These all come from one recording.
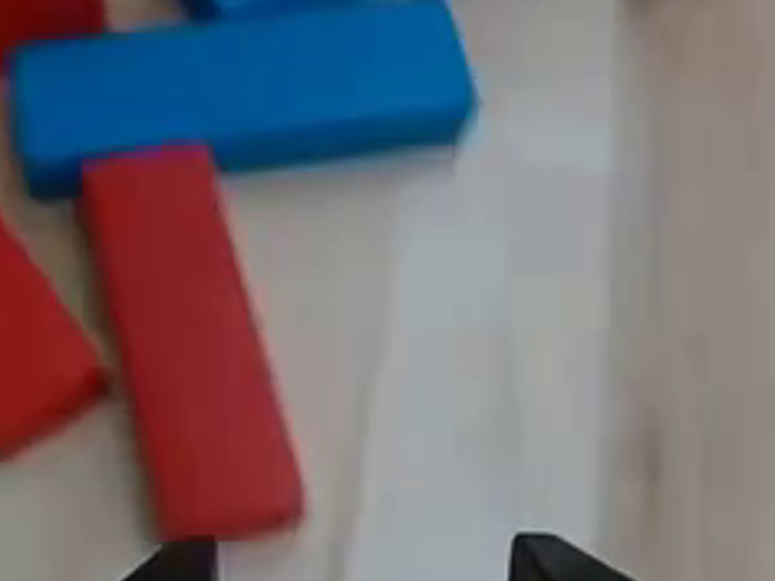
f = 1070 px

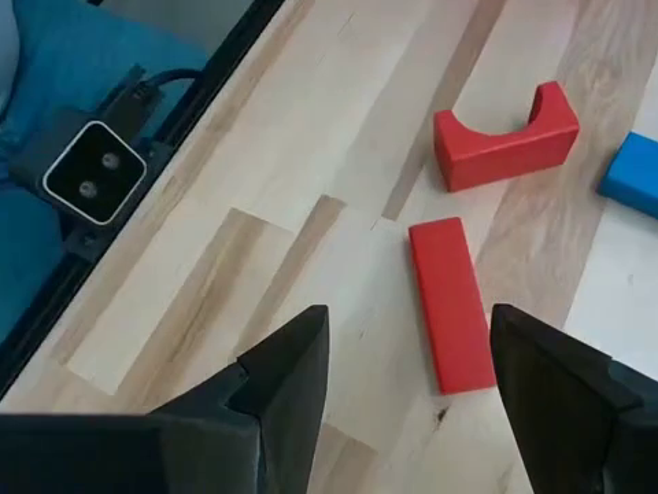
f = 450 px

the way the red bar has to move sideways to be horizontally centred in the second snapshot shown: left.
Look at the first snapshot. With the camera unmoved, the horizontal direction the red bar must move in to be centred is right.
